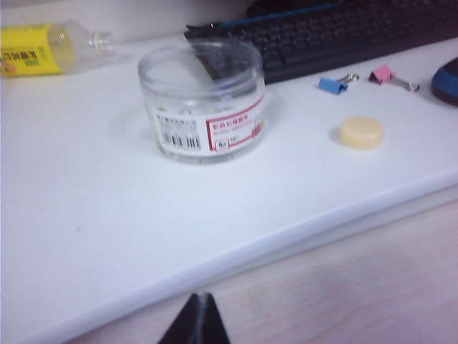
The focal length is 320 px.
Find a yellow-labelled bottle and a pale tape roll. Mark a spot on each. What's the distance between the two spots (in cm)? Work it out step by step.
Yellow-labelled bottle: pixel (36, 54), depth ≈ 40.8 cm
Pale tape roll: pixel (361, 132), depth ≈ 26.1 cm
Gap across the image ≈ 36.9 cm
Depth gap = 40.8 − 26.1 = 14.7 cm
Distance = √(gap across the image² + depth gap²) = √(36.9² + 14.7²) = 39.7 cm
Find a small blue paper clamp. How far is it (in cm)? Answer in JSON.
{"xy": [330, 86], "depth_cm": 33.9}
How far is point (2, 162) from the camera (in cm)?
28.5
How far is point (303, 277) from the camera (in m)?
0.241
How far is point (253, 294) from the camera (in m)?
0.234
